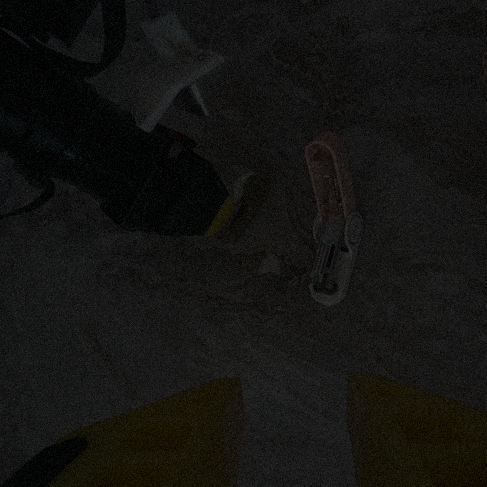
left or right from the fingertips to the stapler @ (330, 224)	Right
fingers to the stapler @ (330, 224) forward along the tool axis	18.5 cm
